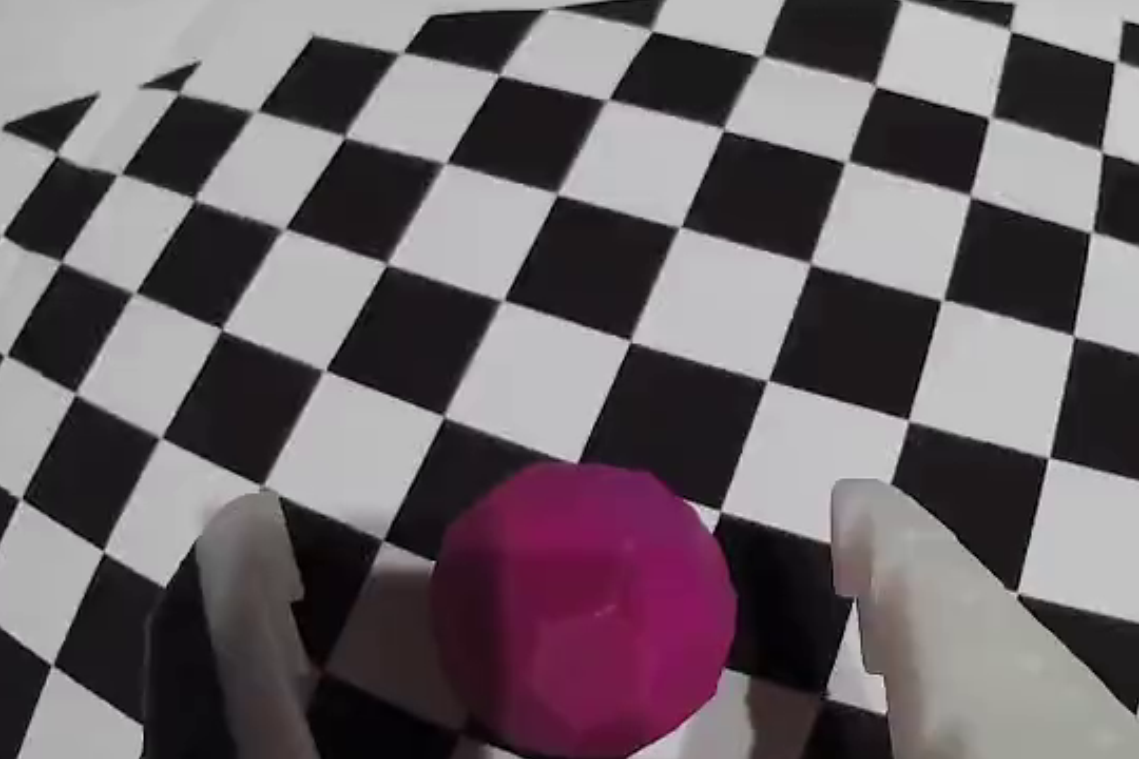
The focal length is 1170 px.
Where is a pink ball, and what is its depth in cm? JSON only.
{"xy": [581, 593], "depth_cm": 11.1}
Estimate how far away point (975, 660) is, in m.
0.086
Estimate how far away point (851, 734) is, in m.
0.133
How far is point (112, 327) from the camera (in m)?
0.162
